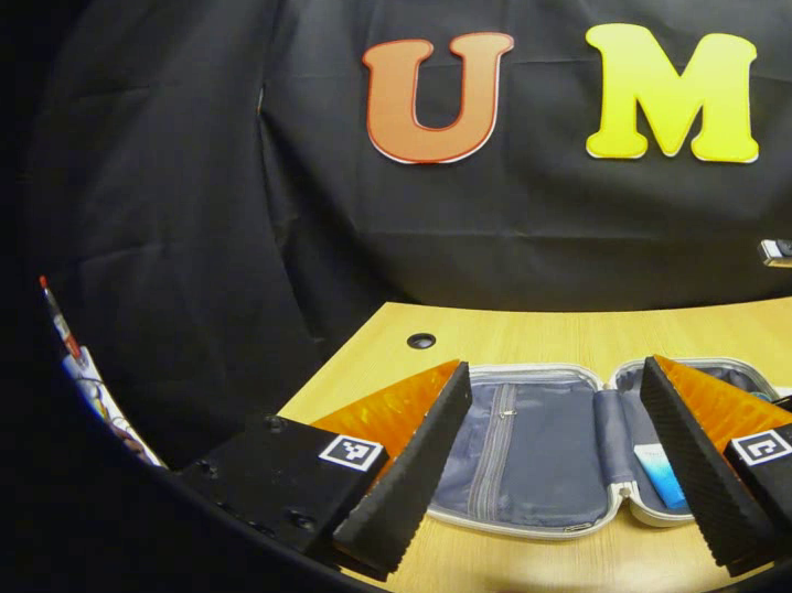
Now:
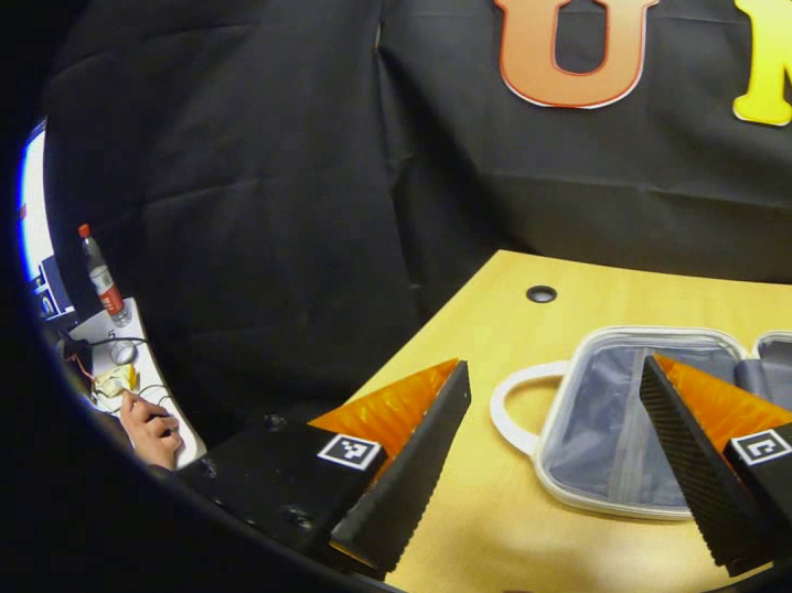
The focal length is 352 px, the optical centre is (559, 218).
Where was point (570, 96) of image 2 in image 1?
[431, 151]
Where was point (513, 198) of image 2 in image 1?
[389, 253]
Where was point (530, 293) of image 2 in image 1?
[411, 340]
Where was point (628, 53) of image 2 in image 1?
[483, 103]
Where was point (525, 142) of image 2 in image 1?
[393, 197]
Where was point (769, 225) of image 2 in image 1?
[639, 255]
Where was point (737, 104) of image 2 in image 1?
[590, 142]
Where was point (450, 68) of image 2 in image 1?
[324, 129]
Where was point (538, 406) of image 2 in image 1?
hidden
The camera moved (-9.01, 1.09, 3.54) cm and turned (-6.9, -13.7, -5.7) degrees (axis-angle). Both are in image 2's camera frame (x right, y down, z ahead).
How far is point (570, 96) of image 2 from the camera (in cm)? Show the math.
In image 1: (431, 151)
Lens distortion: too large to triangulate
Depth ~ 58.9 cm
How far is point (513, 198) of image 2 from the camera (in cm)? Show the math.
In image 1: (389, 253)
Lens distortion: too large to triangulate
Depth ~ 67.1 cm
